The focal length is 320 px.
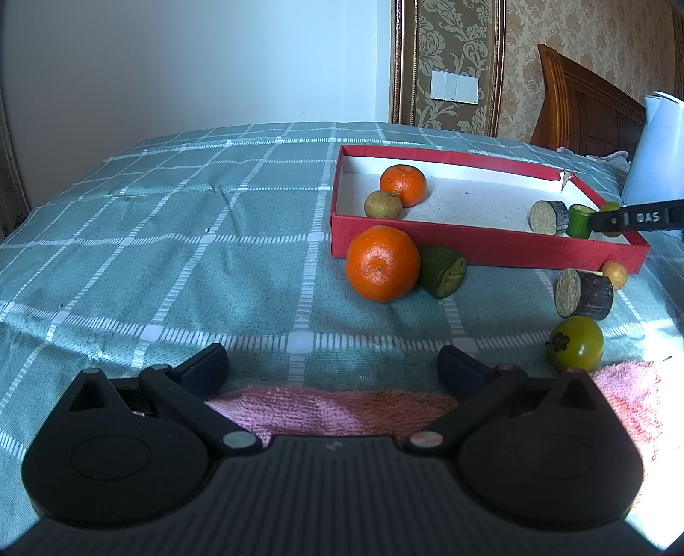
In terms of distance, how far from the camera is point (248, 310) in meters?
0.182

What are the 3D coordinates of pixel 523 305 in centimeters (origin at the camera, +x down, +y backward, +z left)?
(2.4, -18.5, -12.7)

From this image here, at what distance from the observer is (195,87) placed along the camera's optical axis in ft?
2.368

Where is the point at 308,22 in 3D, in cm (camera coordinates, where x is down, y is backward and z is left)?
(-68.0, -68.1, 6.7)

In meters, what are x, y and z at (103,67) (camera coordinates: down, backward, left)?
(-0.578, -0.588, 0.652)

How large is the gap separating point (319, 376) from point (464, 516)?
4.45 inches

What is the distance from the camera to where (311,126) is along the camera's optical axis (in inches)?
23.73

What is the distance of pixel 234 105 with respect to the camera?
2.567 feet

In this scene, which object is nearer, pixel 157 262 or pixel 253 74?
pixel 157 262

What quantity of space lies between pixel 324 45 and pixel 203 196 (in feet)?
2.281

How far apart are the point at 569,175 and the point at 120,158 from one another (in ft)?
2.512

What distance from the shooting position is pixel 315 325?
171 millimetres

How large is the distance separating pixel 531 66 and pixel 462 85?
39.3 centimetres

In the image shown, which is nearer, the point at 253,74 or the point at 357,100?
the point at 253,74

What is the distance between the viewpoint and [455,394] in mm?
114

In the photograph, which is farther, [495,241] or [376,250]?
[495,241]

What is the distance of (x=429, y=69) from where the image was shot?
2.448ft

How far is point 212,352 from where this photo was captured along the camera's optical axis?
0.403 feet

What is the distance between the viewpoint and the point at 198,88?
726 millimetres

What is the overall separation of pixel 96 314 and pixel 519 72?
129.7 centimetres

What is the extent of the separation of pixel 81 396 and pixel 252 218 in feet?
0.739

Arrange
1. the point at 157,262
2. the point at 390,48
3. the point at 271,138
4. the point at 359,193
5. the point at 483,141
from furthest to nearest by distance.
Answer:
the point at 390,48 > the point at 483,141 > the point at 271,138 > the point at 359,193 > the point at 157,262

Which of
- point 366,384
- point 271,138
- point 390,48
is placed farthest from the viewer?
point 390,48
